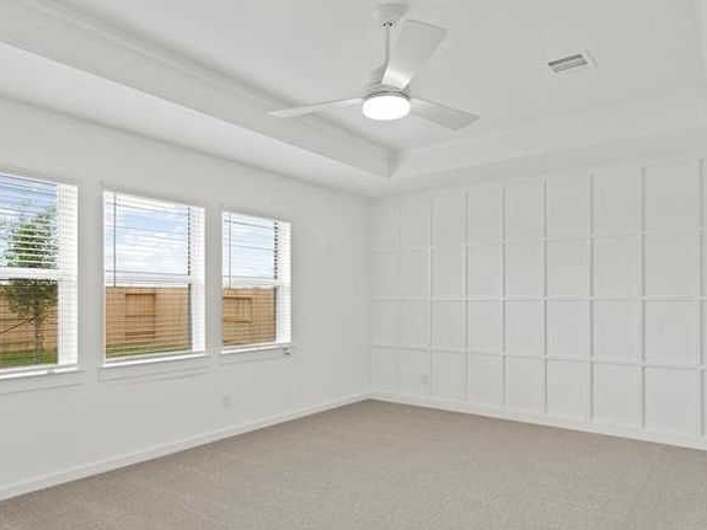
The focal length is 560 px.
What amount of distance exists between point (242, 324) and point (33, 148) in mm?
2432

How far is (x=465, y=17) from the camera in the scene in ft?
10.3

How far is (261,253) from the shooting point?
220 inches

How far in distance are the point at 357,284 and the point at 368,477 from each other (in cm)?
317

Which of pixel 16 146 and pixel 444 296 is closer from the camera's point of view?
pixel 16 146

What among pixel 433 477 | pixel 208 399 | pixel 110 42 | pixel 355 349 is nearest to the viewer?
pixel 110 42

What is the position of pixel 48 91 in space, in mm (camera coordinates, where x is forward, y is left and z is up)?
(3366, 1880, 1062)

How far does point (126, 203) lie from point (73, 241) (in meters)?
0.55

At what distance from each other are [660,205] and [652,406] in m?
1.78

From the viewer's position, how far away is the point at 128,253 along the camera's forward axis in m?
4.30

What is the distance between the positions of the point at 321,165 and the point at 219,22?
2.22 m

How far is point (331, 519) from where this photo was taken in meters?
3.19

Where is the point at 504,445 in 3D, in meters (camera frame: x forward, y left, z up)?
(4.84, -1.29, -1.57)

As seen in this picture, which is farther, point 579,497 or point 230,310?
point 230,310

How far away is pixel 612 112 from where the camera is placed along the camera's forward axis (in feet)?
15.3

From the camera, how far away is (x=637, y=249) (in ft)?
17.2

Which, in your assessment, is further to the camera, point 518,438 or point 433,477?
point 518,438

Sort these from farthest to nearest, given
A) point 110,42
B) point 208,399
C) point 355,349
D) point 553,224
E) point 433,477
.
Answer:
point 355,349 > point 553,224 > point 208,399 > point 433,477 > point 110,42

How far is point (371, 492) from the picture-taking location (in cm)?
365

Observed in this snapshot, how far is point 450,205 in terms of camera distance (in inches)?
252

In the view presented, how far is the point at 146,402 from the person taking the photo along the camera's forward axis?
14.2ft

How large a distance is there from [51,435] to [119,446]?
56 centimetres

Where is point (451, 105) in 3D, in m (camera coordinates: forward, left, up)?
(4.48, -0.75, 1.24)
